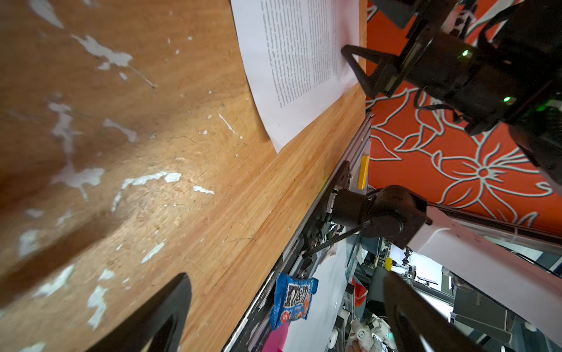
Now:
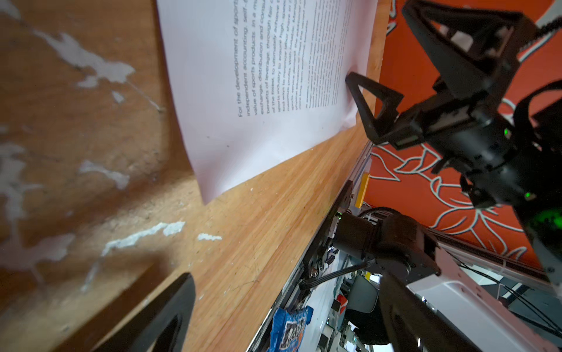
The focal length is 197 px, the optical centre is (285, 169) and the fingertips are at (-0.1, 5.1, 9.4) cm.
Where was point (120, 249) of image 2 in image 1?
[134, 186]
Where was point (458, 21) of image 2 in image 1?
out of view
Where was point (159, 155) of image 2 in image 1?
[156, 119]
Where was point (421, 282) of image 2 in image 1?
[418, 237]
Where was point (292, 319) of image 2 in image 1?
[294, 282]
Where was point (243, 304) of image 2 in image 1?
[242, 257]
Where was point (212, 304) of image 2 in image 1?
[213, 249]
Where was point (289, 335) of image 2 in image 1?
[293, 296]
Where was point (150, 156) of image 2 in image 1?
[149, 119]
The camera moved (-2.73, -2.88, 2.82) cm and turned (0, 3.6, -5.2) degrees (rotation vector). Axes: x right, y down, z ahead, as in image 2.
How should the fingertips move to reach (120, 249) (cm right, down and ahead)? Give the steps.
In image 1: (134, 186)
Lens distortion: small
With the camera's turn undone = (134, 186) rotated by (0, -3.6, 5.2) degrees = (112, 172)
Shift in y = 172 − 249 = -77 px
Pixels from centre = 172 − 169 = 3 px
Depth = (focal length × move down − pixels from centre × move ahead) ÷ shift = (197 × (-2.88) − 3 × 2.82) ÷ (-77) = (-567.36 − 8.46) ÷ (-77) = -575.82 ÷ (-77) = 7.5 cm
Right of the camera ≈ -6.3 cm
Down from the camera ≈ 2.8 cm
From the fingertips = (right, down, depth) − fingertips = (-6.3, 2.8, 7.5) − (-0.1, 5.1, 9.4) = (-6.2, -2.3, -1.9) cm
Between the fingers? no
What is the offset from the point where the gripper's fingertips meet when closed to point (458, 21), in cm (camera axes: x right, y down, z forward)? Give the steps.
In image 1: out of view, so can't triangulate
Depth ≈ 14.9 cm
Right of the camera ≈ 13.2 cm
Down from the camera ≈ -10.5 cm
From the fingertips = (right, down, depth) − fingertips = (13.2, -10.5, 14.9) − (-0.1, 5.1, 9.4) = (13.3, -15.6, 5.5) cm
Between the fingers? no
